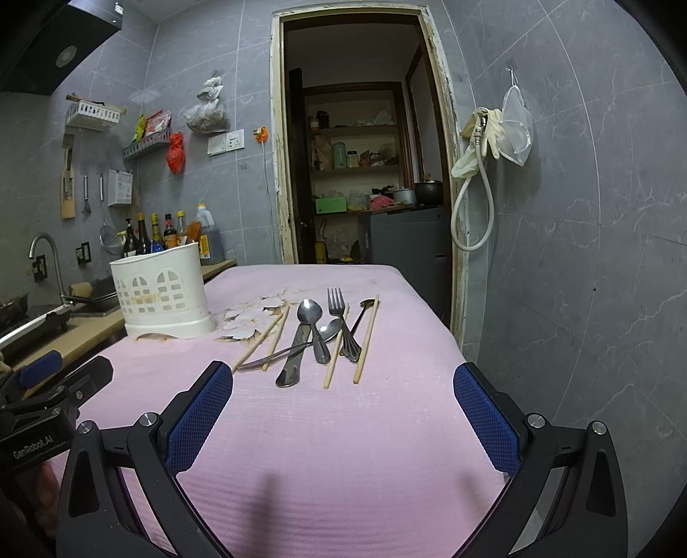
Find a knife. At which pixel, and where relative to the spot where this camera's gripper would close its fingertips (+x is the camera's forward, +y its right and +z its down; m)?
[294,356], offset (0.147, -0.051, 0.039)

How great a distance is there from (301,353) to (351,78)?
2457 millimetres

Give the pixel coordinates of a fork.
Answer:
(339, 313)

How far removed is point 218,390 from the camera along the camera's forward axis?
9.2cm

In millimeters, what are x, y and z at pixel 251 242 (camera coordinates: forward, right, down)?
(1036, -369, -183)

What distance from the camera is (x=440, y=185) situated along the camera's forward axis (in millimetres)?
1338

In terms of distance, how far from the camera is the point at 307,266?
2.264ft

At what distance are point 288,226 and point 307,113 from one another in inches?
65.43

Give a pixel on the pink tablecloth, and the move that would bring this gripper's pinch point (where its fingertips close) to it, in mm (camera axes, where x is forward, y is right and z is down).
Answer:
[344, 429], offset (38, 1, 64)

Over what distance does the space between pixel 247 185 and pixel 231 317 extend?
0.77 metres

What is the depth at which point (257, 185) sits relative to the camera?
97.4 cm

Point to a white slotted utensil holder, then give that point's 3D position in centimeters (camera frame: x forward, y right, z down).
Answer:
(162, 296), at (31.7, -25.6, 1.4)

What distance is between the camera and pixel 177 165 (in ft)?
2.91

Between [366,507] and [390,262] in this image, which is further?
[390,262]

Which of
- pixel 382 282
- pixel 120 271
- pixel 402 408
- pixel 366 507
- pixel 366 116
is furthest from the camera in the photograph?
pixel 366 116

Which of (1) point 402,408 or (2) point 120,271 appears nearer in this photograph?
(1) point 402,408

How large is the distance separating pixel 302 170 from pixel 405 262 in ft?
3.53

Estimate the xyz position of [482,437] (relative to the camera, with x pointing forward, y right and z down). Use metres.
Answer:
(0.074, 0.052, 0.055)

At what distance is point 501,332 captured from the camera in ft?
2.96

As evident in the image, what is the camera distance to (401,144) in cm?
200.2

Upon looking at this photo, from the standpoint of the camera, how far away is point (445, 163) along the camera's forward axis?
39.40 inches
